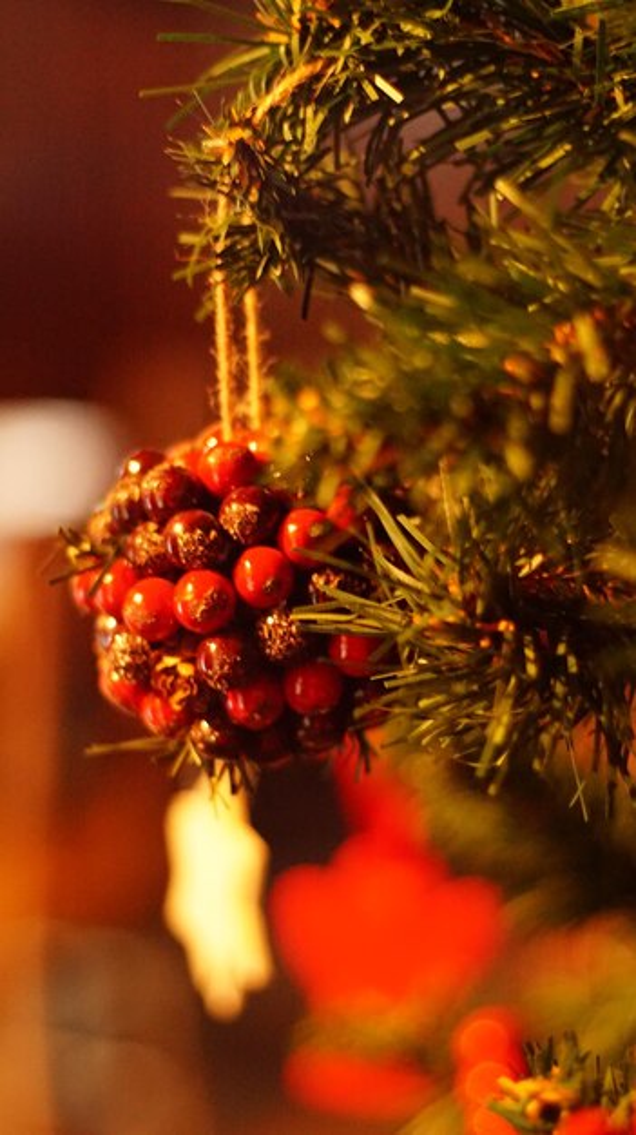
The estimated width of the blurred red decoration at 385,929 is 2 inches.
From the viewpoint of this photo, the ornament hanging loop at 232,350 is 16 inches away.
